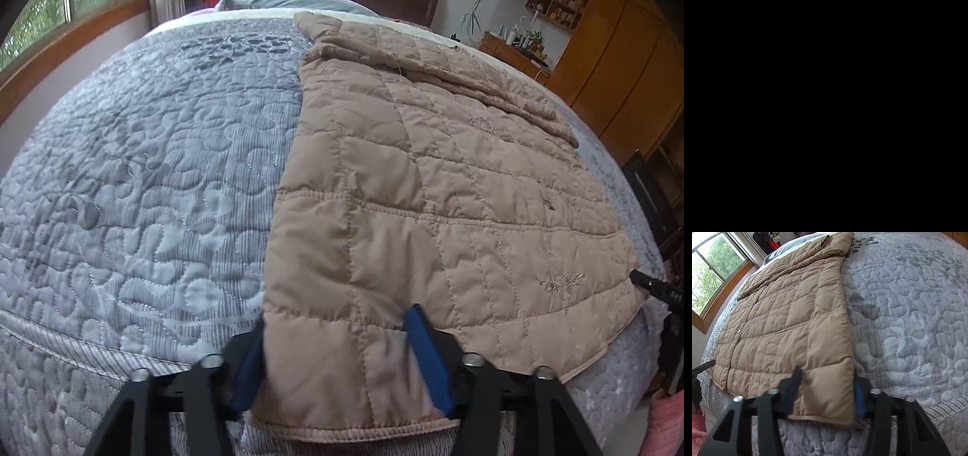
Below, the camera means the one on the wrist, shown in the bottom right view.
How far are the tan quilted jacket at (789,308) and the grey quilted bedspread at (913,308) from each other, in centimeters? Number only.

18.0

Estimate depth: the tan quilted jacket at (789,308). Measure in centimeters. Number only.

18.0

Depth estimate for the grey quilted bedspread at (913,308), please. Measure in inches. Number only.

4.8

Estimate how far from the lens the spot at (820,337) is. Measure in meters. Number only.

0.127

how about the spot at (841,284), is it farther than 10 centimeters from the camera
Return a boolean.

True

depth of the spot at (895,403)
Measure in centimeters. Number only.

6.7

